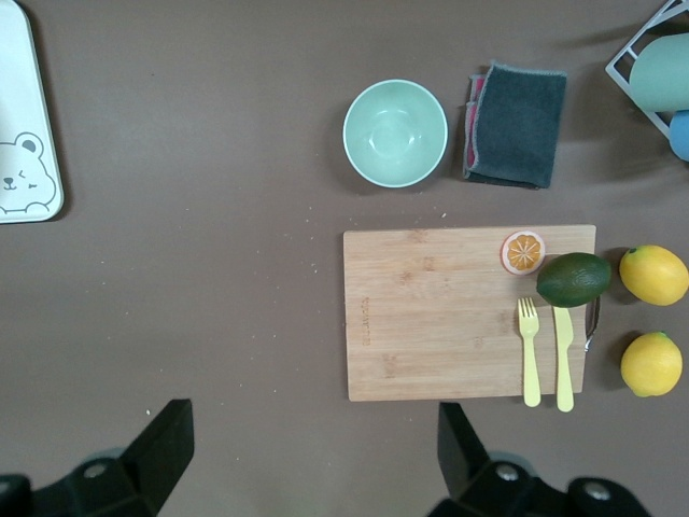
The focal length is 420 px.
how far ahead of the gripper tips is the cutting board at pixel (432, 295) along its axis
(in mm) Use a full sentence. Along where the gripper points, the separation between its tips and the cutting board at pixel (432, 295) is 386 mm.
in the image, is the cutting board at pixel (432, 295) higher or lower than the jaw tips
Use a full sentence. The cutting board at pixel (432, 295) is higher in the image.
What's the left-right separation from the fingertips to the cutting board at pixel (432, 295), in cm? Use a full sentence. The lateral move that lines the hand up with the cutting board at pixel (432, 295) is 12.7 cm right.
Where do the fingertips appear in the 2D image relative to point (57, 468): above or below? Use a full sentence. In the 2D image, the fingertips are above point (57, 468).
